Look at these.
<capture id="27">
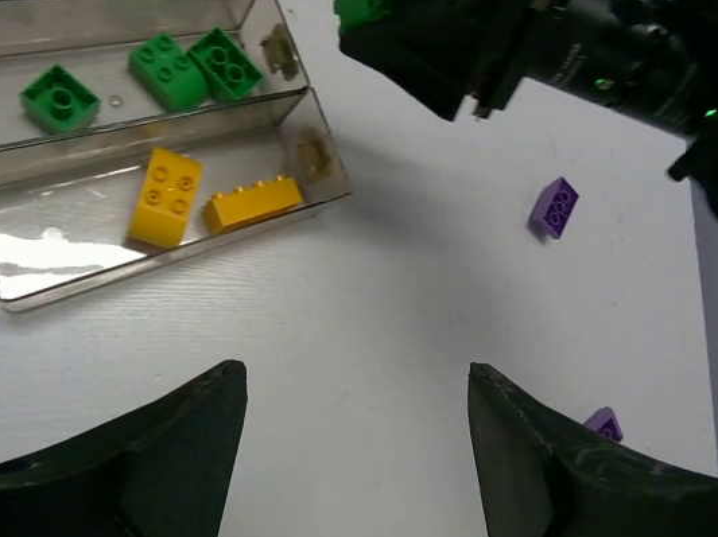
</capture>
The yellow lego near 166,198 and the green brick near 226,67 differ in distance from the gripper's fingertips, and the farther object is the green brick.
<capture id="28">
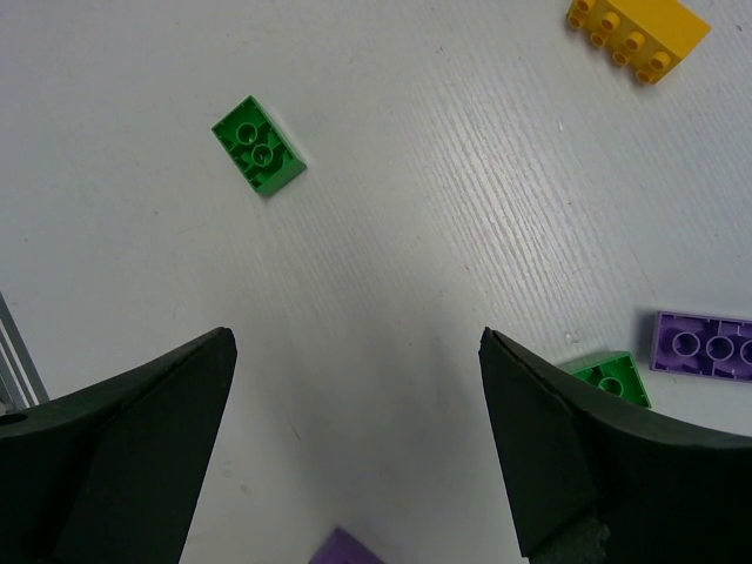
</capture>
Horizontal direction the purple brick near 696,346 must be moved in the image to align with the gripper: left.
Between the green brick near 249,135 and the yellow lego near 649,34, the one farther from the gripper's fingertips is the yellow lego.
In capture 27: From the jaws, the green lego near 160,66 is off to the left as seen in the photo.
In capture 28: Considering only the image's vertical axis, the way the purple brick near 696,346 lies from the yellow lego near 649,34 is down.
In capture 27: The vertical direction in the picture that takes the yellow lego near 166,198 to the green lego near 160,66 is up.
